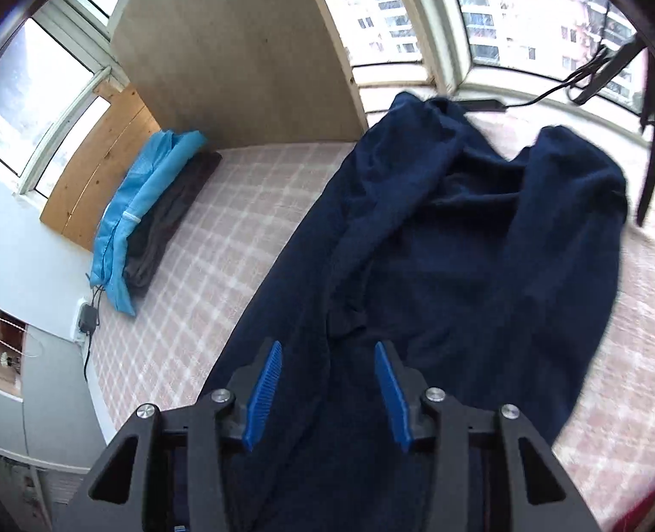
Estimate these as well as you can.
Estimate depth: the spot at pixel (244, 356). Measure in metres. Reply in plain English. About 0.184 m.
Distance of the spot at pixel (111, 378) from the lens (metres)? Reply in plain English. Estimated at 0.312 m.
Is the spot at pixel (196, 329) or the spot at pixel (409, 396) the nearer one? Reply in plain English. The spot at pixel (409, 396), by the look of it.
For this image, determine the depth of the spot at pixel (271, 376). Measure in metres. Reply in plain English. Close to 0.098 m.
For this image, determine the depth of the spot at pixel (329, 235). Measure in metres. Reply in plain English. The depth is 0.212 m.
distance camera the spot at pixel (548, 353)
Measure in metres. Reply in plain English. It's roughly 0.117 m from the lens.
